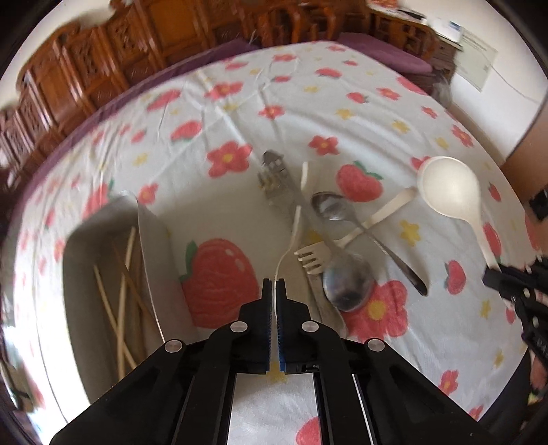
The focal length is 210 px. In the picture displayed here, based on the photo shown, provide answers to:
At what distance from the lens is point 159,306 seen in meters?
0.119

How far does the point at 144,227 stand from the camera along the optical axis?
0.469 feet

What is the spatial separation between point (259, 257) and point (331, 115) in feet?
0.692

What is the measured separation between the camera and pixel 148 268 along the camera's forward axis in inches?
4.97

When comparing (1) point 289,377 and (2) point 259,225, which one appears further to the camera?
(2) point 259,225

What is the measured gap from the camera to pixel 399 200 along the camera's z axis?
186mm

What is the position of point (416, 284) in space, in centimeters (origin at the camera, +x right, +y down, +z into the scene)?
(12.8, 4.6, 15.3)

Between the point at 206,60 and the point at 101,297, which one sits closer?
the point at 101,297

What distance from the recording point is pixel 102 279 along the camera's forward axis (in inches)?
6.99

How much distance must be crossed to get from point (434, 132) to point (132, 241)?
0.434 metres

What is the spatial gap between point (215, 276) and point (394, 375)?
0.501ft

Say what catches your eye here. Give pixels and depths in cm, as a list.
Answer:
- cream plastic fork (313, 260): 16.5 cm
- cream plastic spoon (295, 226): 18.1 cm
- metal tray (152, 246): 14.7 cm
- metal fork (274, 181): 20.4 cm
- large metal spoon (346, 279): 15.0 cm
- small metal spoon (331, 207): 18.7 cm

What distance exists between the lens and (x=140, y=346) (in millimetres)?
150

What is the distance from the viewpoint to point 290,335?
3.05 inches

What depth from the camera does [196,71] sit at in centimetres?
35.8

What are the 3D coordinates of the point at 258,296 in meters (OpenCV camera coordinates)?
(-0.012, 0.052, 0.165)

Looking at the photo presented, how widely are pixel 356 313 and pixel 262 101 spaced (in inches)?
11.65

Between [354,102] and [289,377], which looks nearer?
[289,377]
